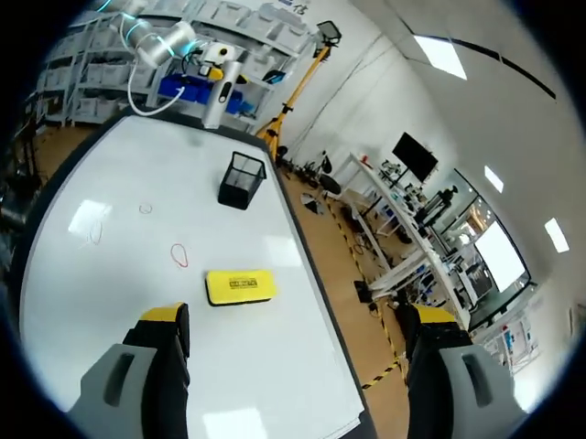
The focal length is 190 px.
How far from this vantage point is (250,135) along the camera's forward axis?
763 mm

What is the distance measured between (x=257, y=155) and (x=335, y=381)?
2.287 ft

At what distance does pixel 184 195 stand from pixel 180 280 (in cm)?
19.2

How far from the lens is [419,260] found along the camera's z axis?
4.727 ft

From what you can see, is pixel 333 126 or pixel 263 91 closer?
pixel 263 91

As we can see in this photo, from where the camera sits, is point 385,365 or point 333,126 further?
point 333,126

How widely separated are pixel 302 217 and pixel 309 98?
61.95 inches

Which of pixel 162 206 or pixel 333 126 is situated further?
pixel 333 126

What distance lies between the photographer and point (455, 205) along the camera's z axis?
4.157m

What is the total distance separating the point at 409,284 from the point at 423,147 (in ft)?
5.923

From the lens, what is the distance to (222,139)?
0.605 meters

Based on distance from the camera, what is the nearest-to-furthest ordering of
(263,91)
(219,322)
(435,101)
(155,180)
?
(219,322), (155,180), (263,91), (435,101)

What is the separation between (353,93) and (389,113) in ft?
2.664

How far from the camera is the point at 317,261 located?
1.718m

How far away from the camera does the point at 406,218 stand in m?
1.590

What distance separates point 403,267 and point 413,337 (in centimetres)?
177.9

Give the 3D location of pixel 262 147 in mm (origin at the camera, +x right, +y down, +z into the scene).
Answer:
(-145, -311, 735)

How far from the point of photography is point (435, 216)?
11.450 ft

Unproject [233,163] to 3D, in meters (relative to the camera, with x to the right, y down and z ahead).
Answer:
(-0.126, -0.119, 0.349)

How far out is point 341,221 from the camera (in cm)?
251.0

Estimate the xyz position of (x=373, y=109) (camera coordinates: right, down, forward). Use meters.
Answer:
(1.165, -1.777, 2.446)

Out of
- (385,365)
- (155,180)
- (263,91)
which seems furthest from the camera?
(263,91)

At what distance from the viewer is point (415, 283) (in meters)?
2.236
